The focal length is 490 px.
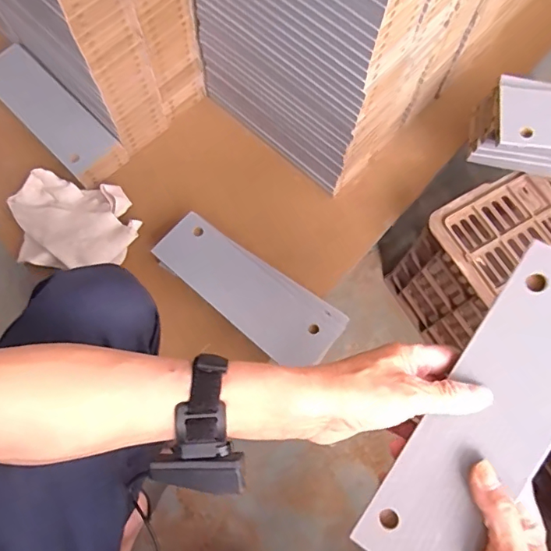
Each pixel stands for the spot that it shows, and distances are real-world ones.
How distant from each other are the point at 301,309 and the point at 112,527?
35.3 centimetres

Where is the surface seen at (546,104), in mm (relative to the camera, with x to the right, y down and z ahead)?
(321, -203, 611)

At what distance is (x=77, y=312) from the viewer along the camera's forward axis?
15.12 inches

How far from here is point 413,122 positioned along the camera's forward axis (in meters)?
0.790

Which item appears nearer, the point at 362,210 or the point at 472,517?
the point at 472,517

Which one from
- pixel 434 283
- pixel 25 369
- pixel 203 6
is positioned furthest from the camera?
pixel 434 283

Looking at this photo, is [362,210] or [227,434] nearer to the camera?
[227,434]

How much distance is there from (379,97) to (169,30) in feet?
0.956

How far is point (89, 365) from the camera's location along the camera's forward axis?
1.056 feet

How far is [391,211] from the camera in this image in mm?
742

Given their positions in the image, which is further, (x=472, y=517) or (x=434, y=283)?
(x=434, y=283)

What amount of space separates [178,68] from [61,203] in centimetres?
25.8

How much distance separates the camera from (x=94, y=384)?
12.49 inches

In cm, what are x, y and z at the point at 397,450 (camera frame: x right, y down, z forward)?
(9.5, 13.9, 38.7)

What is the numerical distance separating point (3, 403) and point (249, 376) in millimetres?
159

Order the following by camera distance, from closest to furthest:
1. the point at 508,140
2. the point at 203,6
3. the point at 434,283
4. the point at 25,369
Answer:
1. the point at 25,369
2. the point at 508,140
3. the point at 203,6
4. the point at 434,283

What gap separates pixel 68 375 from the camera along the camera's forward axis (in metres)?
0.315

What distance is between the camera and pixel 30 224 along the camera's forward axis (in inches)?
27.46

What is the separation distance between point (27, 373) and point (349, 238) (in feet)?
1.727

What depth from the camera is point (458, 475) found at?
366 millimetres

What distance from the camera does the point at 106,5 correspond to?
1.797 feet

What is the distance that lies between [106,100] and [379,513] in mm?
584

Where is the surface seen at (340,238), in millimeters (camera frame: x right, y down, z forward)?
(95, -54, 747)
